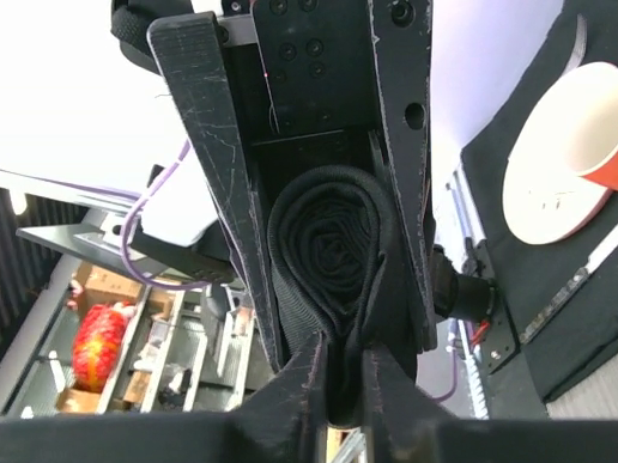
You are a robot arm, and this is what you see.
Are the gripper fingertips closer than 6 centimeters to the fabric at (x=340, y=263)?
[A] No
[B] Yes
B
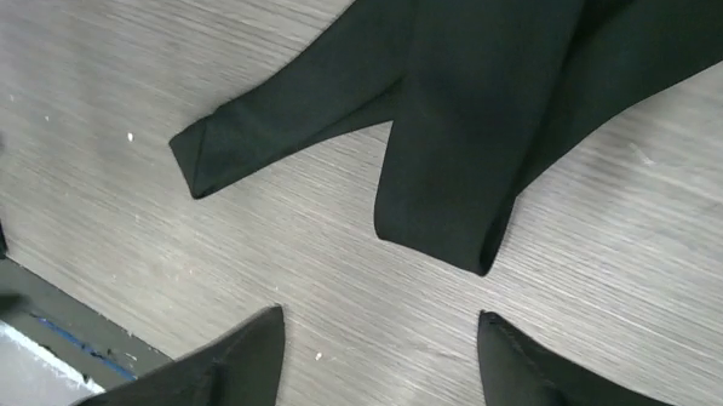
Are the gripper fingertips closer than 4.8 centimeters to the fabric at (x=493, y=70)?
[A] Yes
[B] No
B
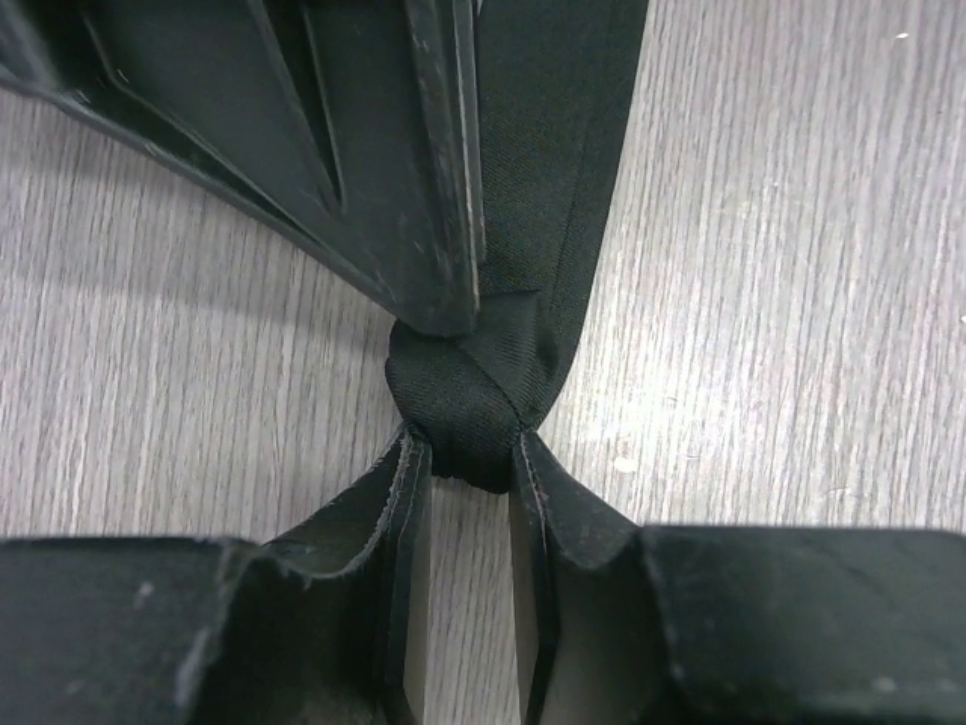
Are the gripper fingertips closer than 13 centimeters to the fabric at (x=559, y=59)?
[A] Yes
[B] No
A
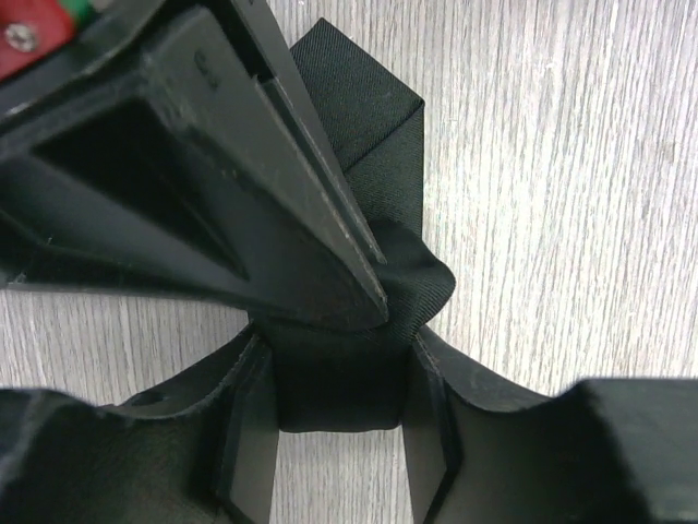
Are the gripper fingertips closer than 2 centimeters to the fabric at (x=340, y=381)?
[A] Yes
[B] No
B
